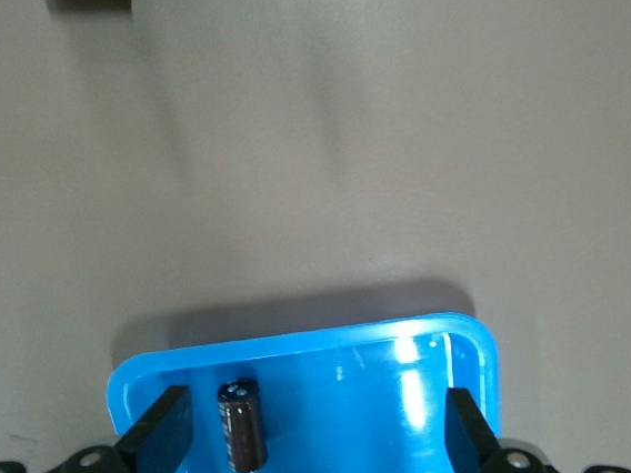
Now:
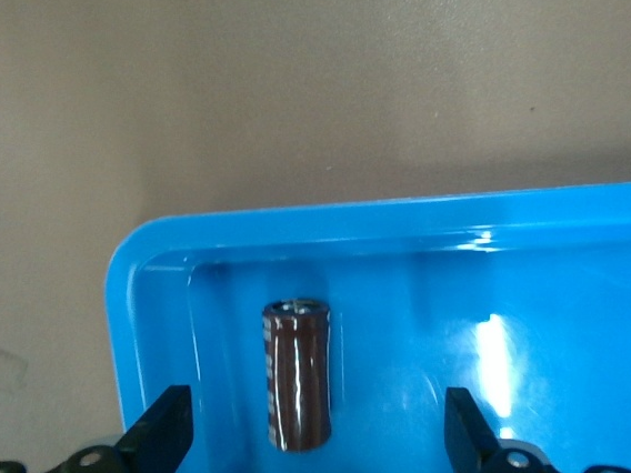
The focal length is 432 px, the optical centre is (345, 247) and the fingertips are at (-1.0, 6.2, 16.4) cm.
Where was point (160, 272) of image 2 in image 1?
[144, 384]
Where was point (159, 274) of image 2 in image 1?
[143, 385]
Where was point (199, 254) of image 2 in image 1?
[169, 370]
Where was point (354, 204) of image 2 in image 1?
[267, 338]
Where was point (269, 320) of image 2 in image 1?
[223, 405]
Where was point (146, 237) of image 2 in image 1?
[131, 366]
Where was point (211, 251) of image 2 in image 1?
[177, 370]
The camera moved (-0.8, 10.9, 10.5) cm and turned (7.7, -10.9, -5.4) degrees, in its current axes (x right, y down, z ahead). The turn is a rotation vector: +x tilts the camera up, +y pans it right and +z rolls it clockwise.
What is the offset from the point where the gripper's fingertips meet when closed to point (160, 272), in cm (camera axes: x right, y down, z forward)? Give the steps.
Same point in image 1: (144, 384)
Lens distortion: small
Corrected for the turn = (144, 384) rotated by (-7.7, 10.9, 5.4) degrees = (216, 423)
Disparity in y = 423 − 272 = 151 px
Pixels from centre = 423 − 247 = 176 px
Depth = (focal length × move down − pixels from centre × move ahead) ÷ disparity = (432 × 10.9 − 176 × 10.5) ÷ 151 = (4708.8 − 1848) ÷ 151 = 2860.8 ÷ 151 = 18.9 cm
Right of the camera = (x − centre x) × depth ÷ focal length = (160 − 345) × 18.9 ÷ 432 = -8.1 cm
Down from the camera = (y − centre y) × depth ÷ focal length = (272 − 247) × 18.9 ÷ 432 = 1.1 cm
From the fingertips = (right, down, depth) − fingertips = (-8.1, 1.1, 18.9) − (-1.0, 6.2, 16.4) = (-7.1, -5.1, 2.5) cm
Between the fingers? no
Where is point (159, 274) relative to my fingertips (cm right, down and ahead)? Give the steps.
Same point in image 1: (143, 385)
Lens distortion: small
Corrected for the turn = (143, 385) rotated by (-7.7, 10.9, 5.4) degrees = (215, 424)
Disparity in y = 424 − 274 = 150 px
Pixels from centre = 424 − 247 = 177 px
Depth = (focal length × move down − pixels from centre × move ahead) ÷ disparity = (432 × 10.9 − 177 × 10.5) ÷ 150 = (4708.8 − 1858.5) ÷ 150 = 2850.3 ÷ 150 = 19.0 cm
Right of the camera = (x − centre x) × depth ÷ focal length = (159 − 345) × 19.0 ÷ 432 = -8.2 cm
Down from the camera = (y − centre y) × depth ÷ focal length = (274 − 247) × 19.0 ÷ 432 = 1.2 cm
From the fingertips = (right, down, depth) − fingertips = (-8.2, 1.2, 19.0) − (-1.0, 6.2, 16.4) = (-7.2, -5.0, 2.6) cm
Between the fingers? no
